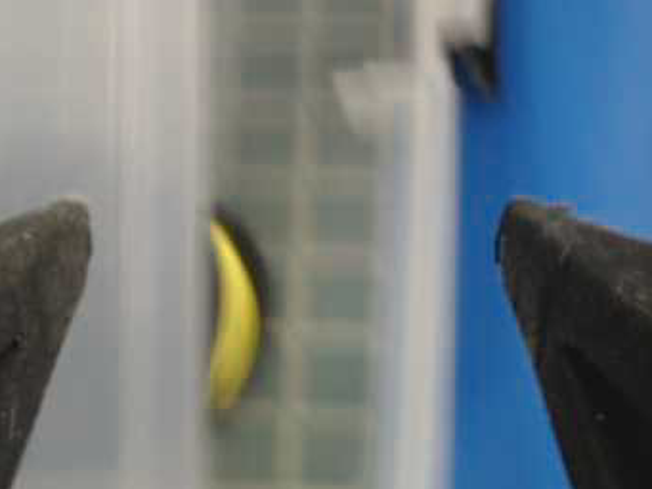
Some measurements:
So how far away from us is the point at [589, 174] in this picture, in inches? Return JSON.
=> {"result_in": 14}
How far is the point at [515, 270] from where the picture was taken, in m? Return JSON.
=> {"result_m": 0.16}
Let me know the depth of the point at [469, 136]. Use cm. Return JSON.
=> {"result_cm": 36}
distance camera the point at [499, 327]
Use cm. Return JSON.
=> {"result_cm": 36}
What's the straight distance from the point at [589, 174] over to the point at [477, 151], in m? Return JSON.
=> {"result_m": 0.03}
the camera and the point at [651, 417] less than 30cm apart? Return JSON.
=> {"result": true}
